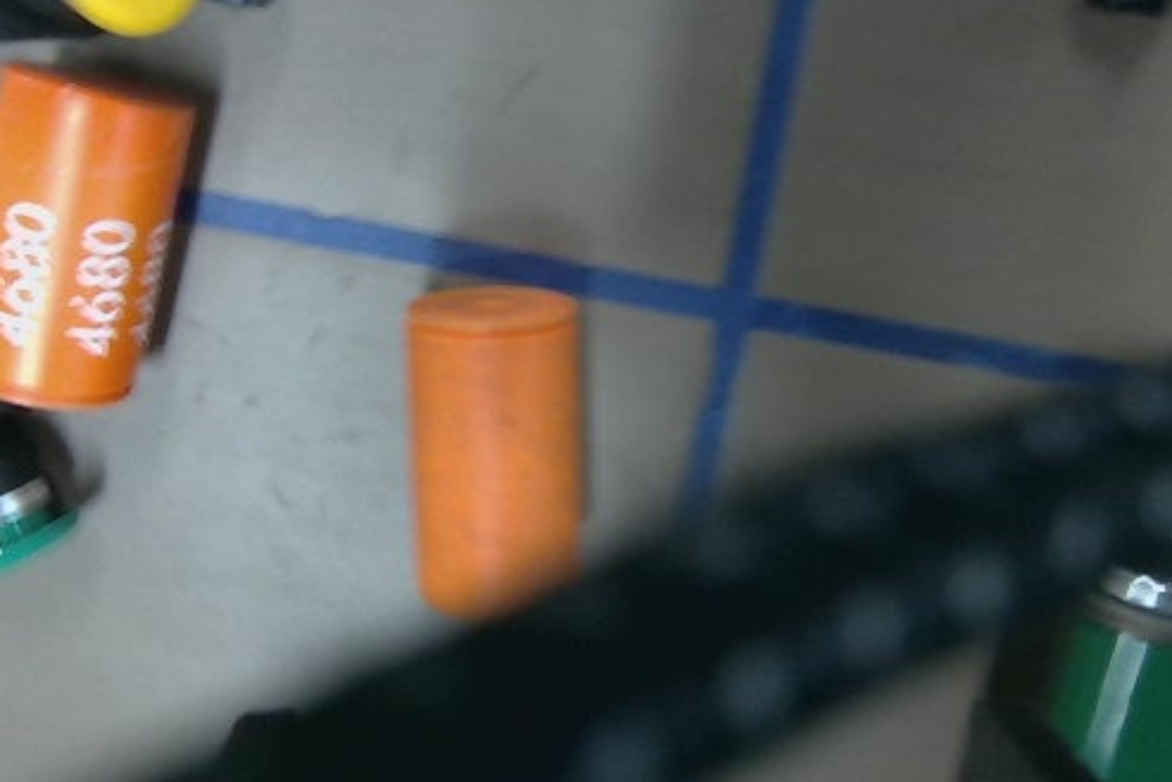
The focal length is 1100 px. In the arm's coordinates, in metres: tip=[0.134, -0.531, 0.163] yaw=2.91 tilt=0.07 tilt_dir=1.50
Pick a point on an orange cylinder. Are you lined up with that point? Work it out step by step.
Orange cylinder: at (74, 205)
Where the gripper would land: (582, 450)
Gap right in the picture ≈ -0.123 m
Gap up in the picture ≈ 0.071 m
Picture right, in the arm's axes = (cos(yaw), sin(yaw)) = (cos(2.91), sin(2.91)) = (-0.973, 0.230)
Picture up, in the arm's axes = (-sin(yaw), cos(yaw)) = (-0.230, -0.973)
Move = gap right × picture right + gap up × picture up = -0.123 × (-0.973, 0.230) + 0.071 × (-0.230, -0.973) = (0.103, -0.097) m
New position = tip + move = (0.134, -0.531) + (0.103, -0.097) = (0.237, -0.628) m
Distance to move = √(0.103² + (-0.097)²) = 0.141 m
Lined up (within 0.02 m)? 0.141 ≥ 0.02, so no
